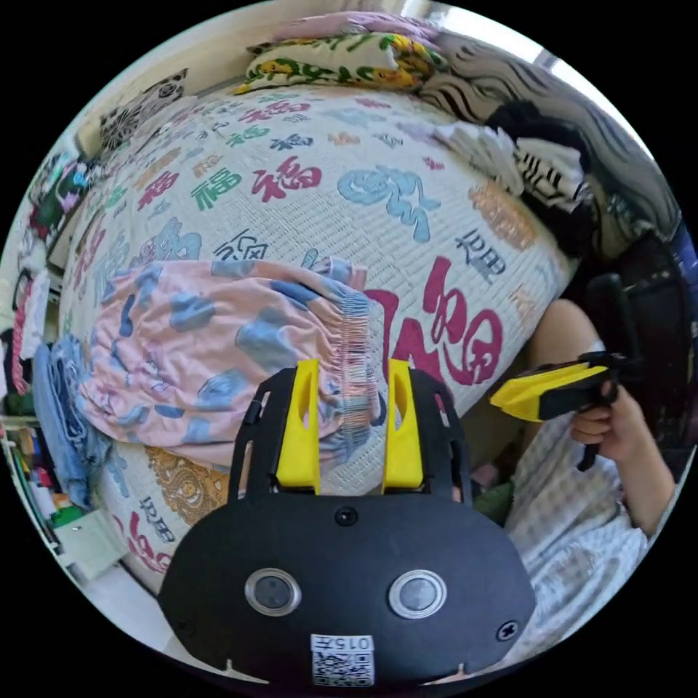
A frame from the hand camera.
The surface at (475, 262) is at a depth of 25.1 cm.
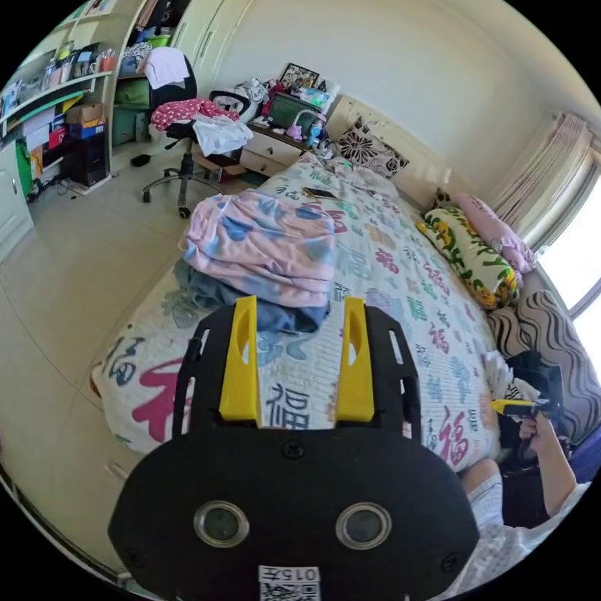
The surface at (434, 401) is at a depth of 44.9 cm.
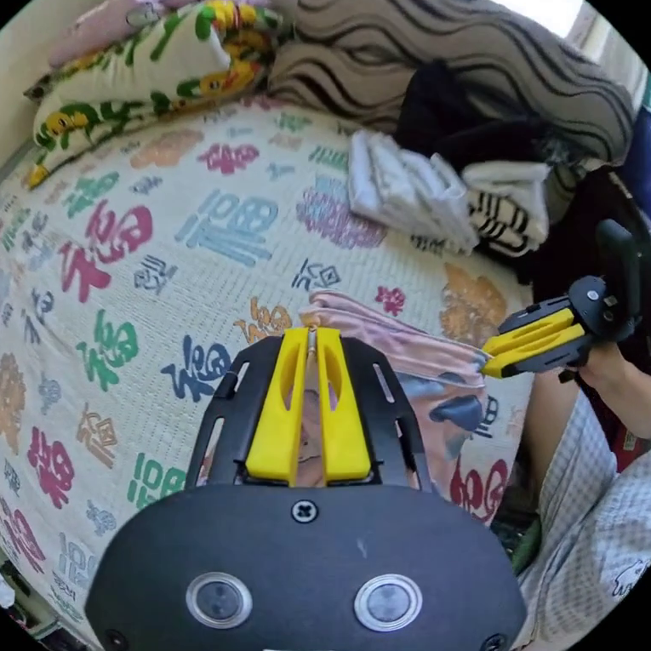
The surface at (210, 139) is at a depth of 42.3 cm.
